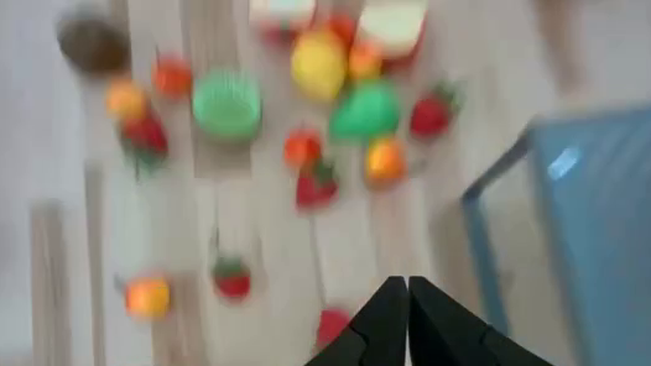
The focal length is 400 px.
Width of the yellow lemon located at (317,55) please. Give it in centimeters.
4.2
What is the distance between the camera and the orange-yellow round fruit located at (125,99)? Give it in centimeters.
30.5
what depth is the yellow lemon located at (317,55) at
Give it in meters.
0.306
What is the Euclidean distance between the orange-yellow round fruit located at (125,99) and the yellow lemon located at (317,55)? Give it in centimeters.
15.1
